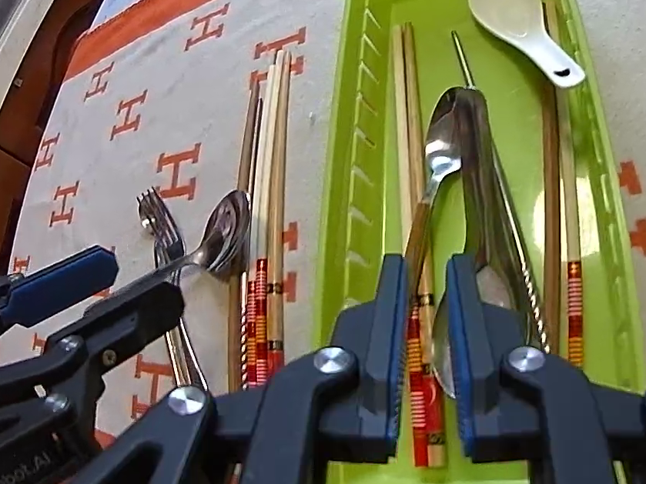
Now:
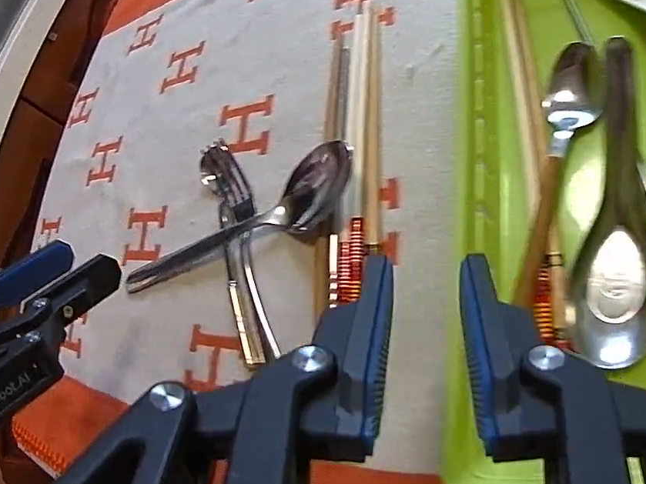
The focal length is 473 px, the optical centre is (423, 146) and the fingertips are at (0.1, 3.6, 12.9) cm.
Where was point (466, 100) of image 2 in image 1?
[344, 152]
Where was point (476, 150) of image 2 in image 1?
[350, 199]
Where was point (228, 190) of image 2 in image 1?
[162, 233]
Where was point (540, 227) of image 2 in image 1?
[412, 269]
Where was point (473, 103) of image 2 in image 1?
[350, 154]
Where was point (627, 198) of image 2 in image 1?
[491, 240]
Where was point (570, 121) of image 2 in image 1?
[443, 167]
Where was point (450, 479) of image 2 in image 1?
out of view
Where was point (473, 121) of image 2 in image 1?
[349, 172]
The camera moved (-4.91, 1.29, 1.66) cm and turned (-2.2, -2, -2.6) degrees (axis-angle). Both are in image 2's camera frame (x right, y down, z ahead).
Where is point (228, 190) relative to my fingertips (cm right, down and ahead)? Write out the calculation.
Same point in image 1: (162, 233)
Lens distortion: too large to triangulate
Depth ≈ 27.0 cm
Right of the camera ≈ -11.9 cm
Down from the camera ≈ 2.7 cm
From the fingertips = (right, down, depth) - fingertips = (-11.9, 2.7, 27.0) - (0.1, 3.6, 12.9) = (-12.0, -0.9, 14.1) cm
Between the fingers? no
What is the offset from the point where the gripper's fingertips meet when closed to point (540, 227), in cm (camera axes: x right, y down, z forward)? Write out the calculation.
Same point in image 1: (412, 269)
Lens distortion: small
With the camera's turn undone = (412, 269) rotated by (2.2, 2, 2.6) degrees = (423, 250)
Shift in x = 423 - 540 = -117 px
Pixels from centre = 423 - 423 = 0 px
Depth = (focal length · move right - pixels from centre · move ahead) / shift = (473 · (-4.91) - 0 · 1.66) / (-117) = (-2322.43 - 0) / (-117) = -2322.43 / (-117) = 19.8 cm
Right of the camera ≈ 5.1 cm
Down from the camera ≈ 3.5 cm
From the fingertips = (right, down, depth) - fingertips = (5.1, 3.5, 19.8) - (0.1, 3.6, 12.9) = (5.0, -0.1, 6.9) cm
Between the fingers? no
